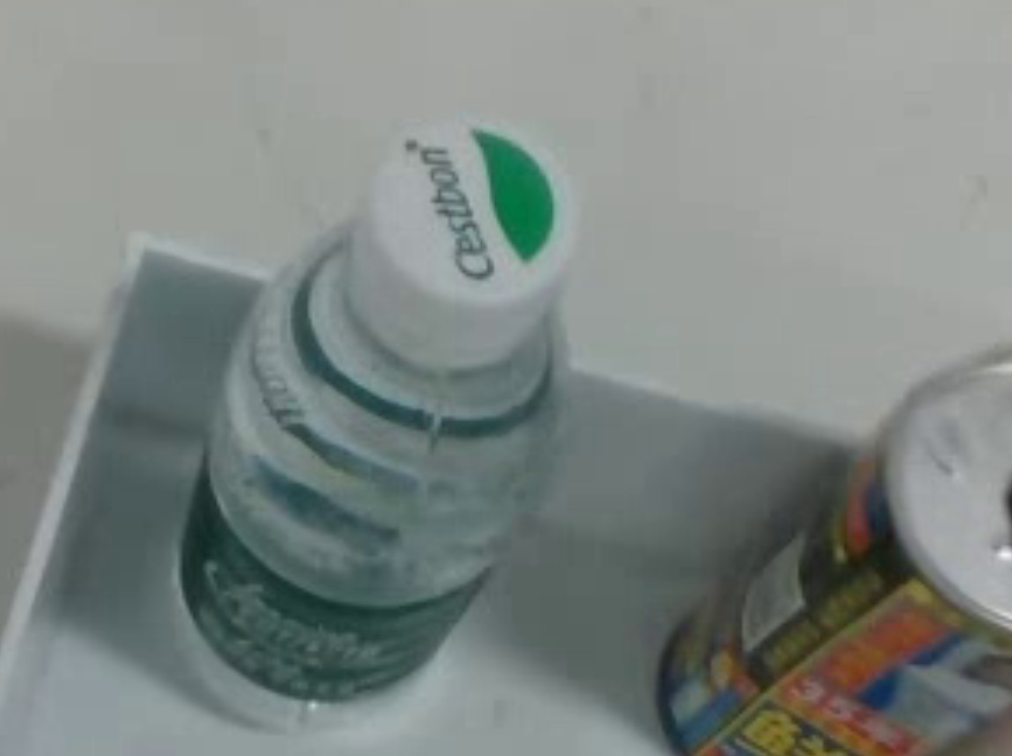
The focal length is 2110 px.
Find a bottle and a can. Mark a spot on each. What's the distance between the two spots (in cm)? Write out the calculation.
Bottle: at (383, 425), depth ≈ 32.8 cm
Can: at (1006, 523), depth ≈ 35.8 cm
Difference in the image plane ≈ 10.7 cm
Depth difference = 35.8 − 32.8 = 3.0 cm
Distance = √(difference in the image plane² + depth difference²) = √(10.7² + 3.0²) = 11.1 cm
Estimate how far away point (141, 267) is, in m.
0.418
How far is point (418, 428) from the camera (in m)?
0.328
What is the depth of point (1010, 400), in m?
0.364
